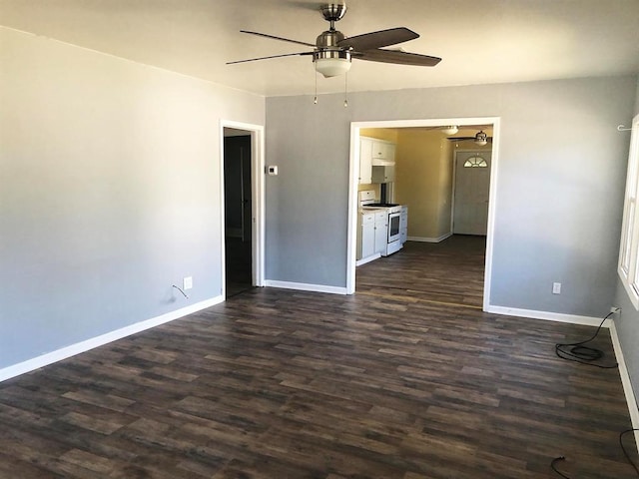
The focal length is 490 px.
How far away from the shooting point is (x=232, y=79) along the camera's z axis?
200 inches

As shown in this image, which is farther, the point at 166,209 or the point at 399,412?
the point at 166,209

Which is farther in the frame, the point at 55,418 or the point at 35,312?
the point at 35,312

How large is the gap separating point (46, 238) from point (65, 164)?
59 centimetres

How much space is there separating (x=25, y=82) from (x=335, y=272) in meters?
3.86

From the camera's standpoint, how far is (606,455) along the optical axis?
8.64ft

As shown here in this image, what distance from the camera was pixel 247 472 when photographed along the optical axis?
2.45 metres

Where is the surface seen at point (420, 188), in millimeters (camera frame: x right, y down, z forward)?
(2254, -1144, 10852)

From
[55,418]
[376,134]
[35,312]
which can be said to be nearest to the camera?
[55,418]

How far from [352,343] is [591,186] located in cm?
284

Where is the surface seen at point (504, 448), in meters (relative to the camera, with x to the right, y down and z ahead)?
(1.02, 1.15, 2.69)

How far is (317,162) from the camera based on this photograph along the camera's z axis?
20.1 ft

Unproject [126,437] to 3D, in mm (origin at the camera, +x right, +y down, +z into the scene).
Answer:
(-1092, 1120, 2758)

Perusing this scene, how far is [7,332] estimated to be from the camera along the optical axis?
348cm

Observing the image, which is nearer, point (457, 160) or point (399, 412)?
point (399, 412)

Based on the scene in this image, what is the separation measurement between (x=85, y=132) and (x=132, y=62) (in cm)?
82

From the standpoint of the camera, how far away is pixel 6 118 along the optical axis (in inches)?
132

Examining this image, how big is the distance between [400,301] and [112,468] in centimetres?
394

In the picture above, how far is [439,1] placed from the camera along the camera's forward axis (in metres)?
2.69

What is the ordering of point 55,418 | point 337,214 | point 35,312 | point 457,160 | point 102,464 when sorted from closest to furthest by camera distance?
point 102,464, point 55,418, point 35,312, point 337,214, point 457,160

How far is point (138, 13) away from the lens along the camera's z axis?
301 cm

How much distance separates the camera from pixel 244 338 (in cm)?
446

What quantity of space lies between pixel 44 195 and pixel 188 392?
71.7 inches
